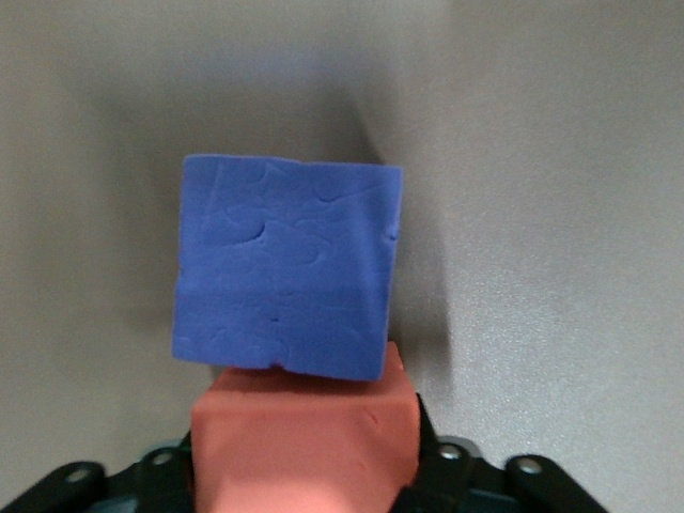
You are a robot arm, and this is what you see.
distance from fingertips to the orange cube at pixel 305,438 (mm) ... 57
